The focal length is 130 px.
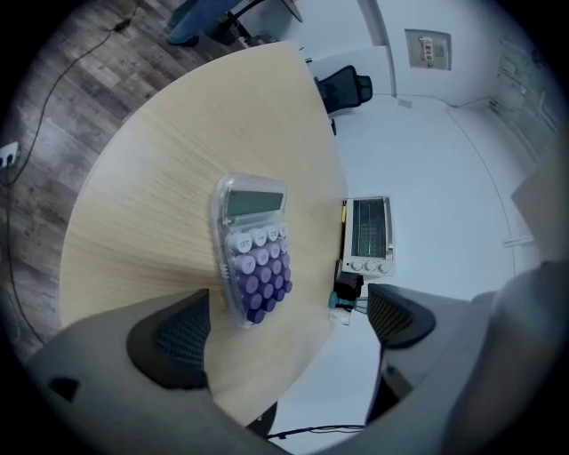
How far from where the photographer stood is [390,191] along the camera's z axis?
0.837m

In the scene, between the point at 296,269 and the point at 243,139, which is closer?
the point at 243,139

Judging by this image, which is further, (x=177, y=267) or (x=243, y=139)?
(x=243, y=139)

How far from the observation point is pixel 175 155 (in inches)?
3.09

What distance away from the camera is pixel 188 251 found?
0.307 feet

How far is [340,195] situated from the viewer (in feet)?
2.200

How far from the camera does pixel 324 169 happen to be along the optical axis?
0.415 m

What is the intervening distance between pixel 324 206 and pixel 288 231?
0.744 ft

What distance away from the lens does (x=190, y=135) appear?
8.5cm

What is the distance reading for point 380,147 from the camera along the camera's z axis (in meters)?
0.971

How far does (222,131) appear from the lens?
0.365 ft

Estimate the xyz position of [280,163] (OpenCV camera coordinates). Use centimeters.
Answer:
(-1.2, -10.0, 20.2)

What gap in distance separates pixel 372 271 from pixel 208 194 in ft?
2.132

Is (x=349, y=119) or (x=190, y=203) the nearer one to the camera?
(x=190, y=203)

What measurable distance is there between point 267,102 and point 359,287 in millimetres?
734

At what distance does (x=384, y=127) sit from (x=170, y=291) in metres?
1.769

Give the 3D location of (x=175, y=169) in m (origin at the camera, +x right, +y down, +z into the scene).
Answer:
(-0.086, -0.044, 0.080)

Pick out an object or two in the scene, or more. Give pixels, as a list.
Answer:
- calculator (251, 258)
